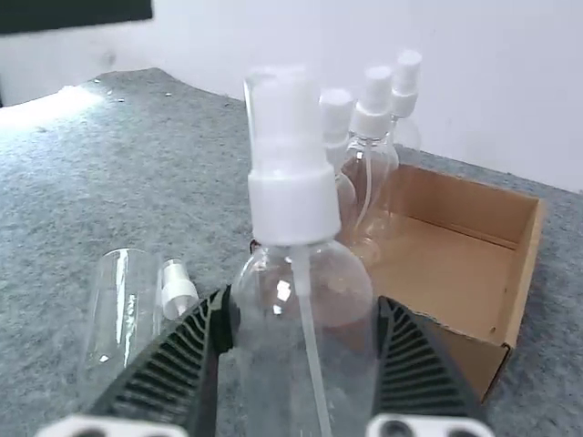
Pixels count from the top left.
Q: Estimate depth: pixel (470, 66). Tell me briefly.
A: Approximately 19.2 inches.
Q: Need the closer of pixel (284, 34) and pixel (454, 228) to the camera. Tell me briefly.
A: Pixel (454, 228), by the look of it.
Q: Please tell me the depth of pixel (366, 259) as seen from the camera. Tell me briefly.
A: Maybe 14.4 inches.
